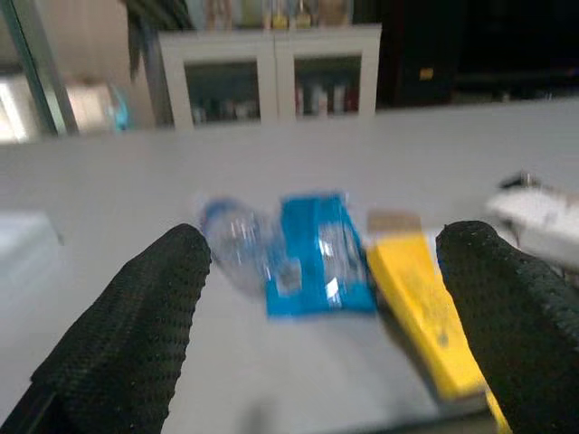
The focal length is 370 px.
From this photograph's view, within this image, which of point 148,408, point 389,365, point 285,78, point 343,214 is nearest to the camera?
point 148,408

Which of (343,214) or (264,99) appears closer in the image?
(343,214)

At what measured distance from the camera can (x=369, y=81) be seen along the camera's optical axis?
1205 millimetres

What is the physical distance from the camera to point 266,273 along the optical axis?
0.934 ft

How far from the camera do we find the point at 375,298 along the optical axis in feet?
0.86

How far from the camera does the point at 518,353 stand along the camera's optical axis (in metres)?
0.07

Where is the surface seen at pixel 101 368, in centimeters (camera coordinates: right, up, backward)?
(-2.9, -2.3, -5.5)

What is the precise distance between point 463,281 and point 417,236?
0.563ft

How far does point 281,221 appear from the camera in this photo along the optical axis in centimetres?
35.8

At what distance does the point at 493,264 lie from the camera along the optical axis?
77mm

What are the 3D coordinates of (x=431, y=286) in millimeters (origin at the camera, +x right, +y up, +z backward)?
(86, -42, -224)

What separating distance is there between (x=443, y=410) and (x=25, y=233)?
36.3 centimetres

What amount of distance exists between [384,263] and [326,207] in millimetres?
122

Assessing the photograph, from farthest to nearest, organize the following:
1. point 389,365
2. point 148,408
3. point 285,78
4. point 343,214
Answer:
1. point 285,78
2. point 343,214
3. point 389,365
4. point 148,408

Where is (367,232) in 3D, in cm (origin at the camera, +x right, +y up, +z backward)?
(7.5, -1.6, -36.3)

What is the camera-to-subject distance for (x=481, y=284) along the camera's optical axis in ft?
0.26

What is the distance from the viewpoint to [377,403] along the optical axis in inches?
8.10

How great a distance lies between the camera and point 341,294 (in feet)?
0.86

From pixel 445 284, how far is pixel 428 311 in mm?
125

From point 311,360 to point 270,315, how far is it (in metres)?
0.05

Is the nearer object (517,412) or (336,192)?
(517,412)

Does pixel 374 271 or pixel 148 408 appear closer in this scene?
pixel 148 408

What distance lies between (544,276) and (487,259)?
0.01m
